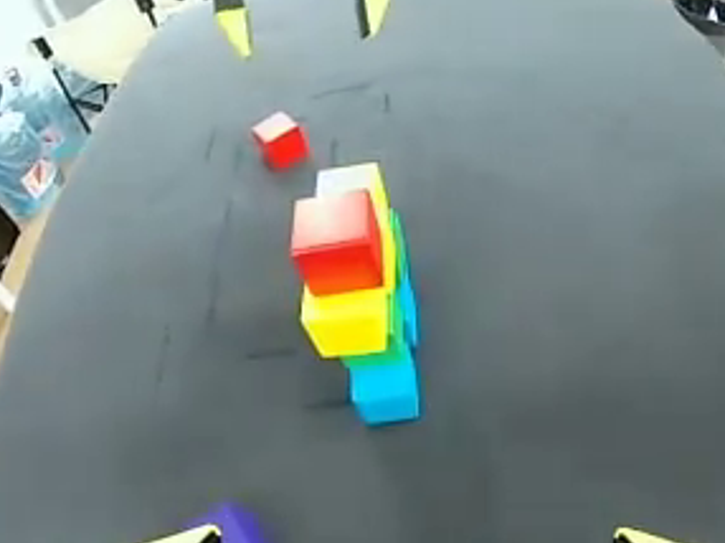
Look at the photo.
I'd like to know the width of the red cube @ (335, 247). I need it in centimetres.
approx. 3.4 cm

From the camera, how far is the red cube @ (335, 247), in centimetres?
approx. 19.8 cm

